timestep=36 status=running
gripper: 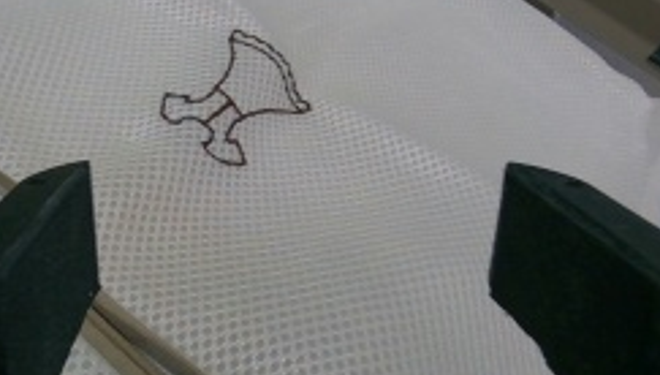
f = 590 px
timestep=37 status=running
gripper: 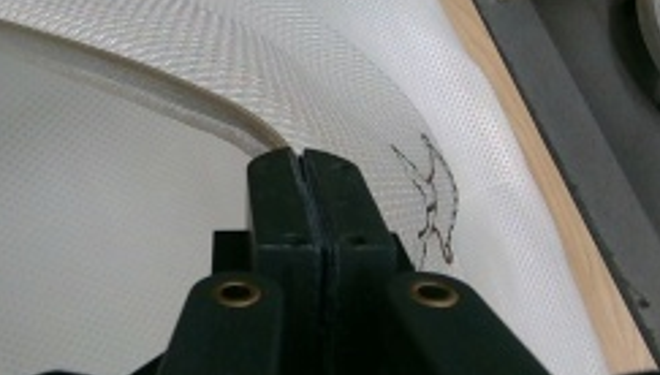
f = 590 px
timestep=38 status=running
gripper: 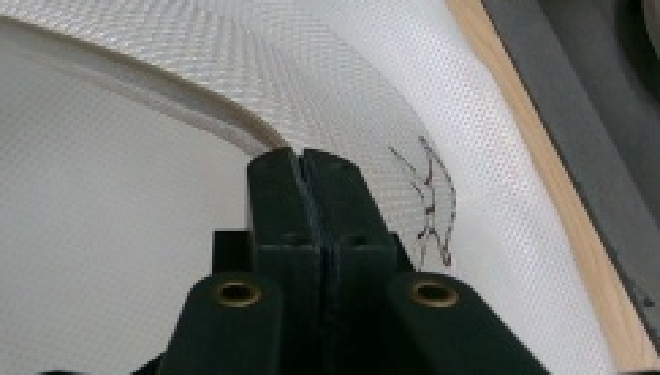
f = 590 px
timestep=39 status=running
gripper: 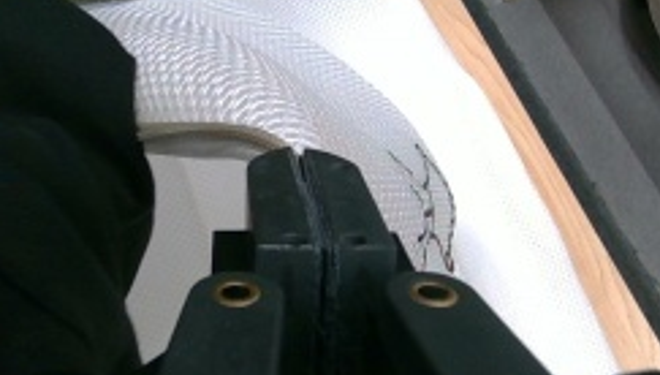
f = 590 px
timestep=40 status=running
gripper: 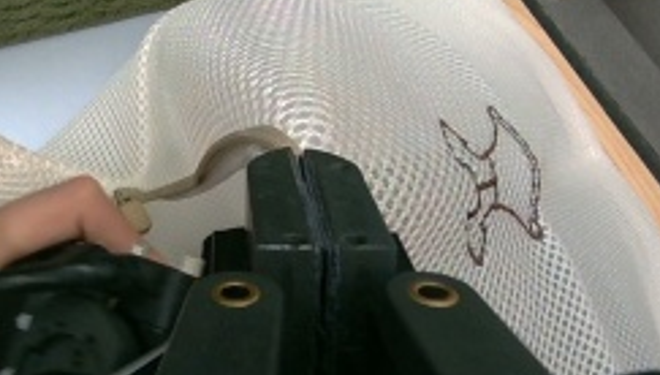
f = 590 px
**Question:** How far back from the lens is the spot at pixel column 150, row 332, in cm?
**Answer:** The spot at pixel column 150, row 332 has a depth from the camera of 15.1 cm.

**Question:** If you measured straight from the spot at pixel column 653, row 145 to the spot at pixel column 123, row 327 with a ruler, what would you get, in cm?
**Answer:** In the real scene, the spot at pixel column 653, row 145 and the spot at pixel column 123, row 327 are separated by 148.7 cm, point to point.

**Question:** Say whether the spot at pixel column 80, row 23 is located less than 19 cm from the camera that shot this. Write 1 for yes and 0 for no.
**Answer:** 0

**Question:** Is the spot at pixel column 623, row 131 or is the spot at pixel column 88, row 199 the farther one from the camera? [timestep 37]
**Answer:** Of the spot at pixel column 623, row 131 and the spot at pixel column 88, row 199, the one farther from the camera is the spot at pixel column 623, row 131.

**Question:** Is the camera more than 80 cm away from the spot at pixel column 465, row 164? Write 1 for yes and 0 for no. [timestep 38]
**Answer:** 0

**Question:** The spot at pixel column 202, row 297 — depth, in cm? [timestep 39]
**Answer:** The spot at pixel column 202, row 297 sits 7.2 cm from the camera.

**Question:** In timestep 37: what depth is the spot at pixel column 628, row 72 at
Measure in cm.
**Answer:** In camera coordinates, the spot at pixel column 628, row 72 has a depth of 173.9 cm.

